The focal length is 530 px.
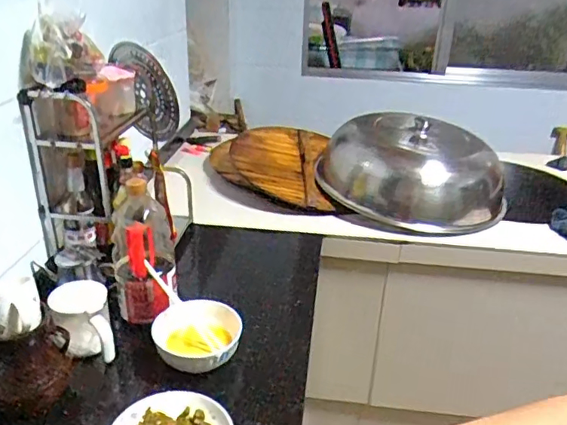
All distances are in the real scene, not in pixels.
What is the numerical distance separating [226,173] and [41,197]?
2.140ft

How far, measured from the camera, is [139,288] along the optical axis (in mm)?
953

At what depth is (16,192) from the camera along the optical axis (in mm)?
1058

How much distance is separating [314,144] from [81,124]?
0.833m

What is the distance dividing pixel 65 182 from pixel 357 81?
6.392ft

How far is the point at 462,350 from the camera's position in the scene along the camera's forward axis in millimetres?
1579

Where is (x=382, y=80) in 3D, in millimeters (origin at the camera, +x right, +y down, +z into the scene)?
(505, -674, 2692)

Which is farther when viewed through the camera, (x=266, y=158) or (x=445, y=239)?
(x=266, y=158)

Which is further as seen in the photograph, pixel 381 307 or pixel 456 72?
pixel 456 72

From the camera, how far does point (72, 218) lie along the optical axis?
3.541 ft

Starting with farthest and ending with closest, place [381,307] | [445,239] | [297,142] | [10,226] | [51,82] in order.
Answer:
[297,142]
[381,307]
[445,239]
[10,226]
[51,82]

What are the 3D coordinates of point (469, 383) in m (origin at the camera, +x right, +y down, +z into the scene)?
(0.578, 0.534, 1.643)

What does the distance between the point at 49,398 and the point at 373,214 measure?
0.881 metres

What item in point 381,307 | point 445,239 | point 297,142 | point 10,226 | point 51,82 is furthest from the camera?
point 297,142

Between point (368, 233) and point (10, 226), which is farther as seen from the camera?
point (368, 233)

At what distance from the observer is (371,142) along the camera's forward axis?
1.533m

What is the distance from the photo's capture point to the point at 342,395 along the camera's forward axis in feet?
5.508

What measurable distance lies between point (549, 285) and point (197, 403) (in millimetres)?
1014

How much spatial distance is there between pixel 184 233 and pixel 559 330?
42.51 inches

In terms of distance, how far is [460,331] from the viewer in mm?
1543

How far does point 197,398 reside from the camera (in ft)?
2.646

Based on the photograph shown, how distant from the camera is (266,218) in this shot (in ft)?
4.835

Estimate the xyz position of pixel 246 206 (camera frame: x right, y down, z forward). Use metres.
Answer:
(-0.107, -0.016, 1.508)
